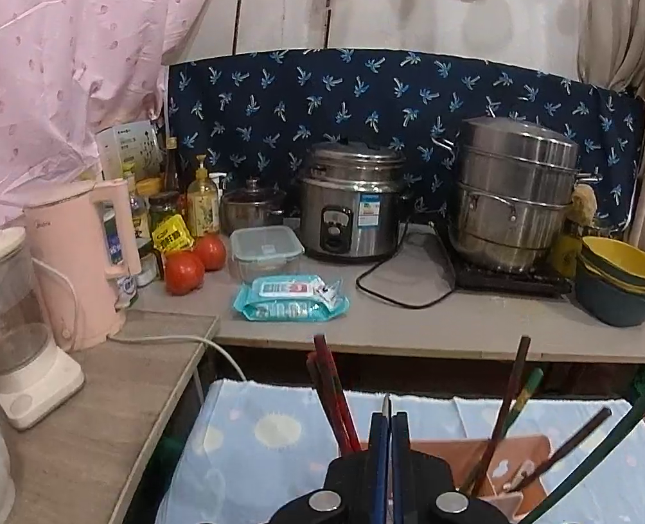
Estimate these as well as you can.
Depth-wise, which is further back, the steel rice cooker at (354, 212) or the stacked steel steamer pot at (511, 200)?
steel rice cooker

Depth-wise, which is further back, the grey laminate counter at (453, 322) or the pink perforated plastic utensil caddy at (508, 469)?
grey laminate counter

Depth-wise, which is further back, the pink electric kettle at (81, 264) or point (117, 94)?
point (117, 94)

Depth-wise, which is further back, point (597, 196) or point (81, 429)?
point (597, 196)

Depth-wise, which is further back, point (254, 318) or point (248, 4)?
point (248, 4)

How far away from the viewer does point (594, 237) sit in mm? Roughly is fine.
789

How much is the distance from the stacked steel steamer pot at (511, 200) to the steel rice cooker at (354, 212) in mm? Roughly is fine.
334

